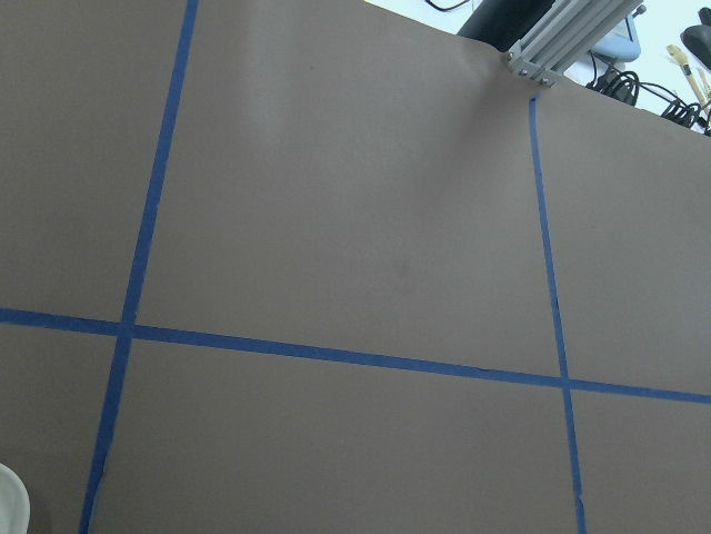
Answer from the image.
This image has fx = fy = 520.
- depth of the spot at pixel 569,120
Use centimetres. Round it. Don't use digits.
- sixty-five centimetres
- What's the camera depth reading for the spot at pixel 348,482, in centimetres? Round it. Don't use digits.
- thirty-nine centimetres
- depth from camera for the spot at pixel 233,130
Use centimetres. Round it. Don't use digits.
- forty-six centimetres
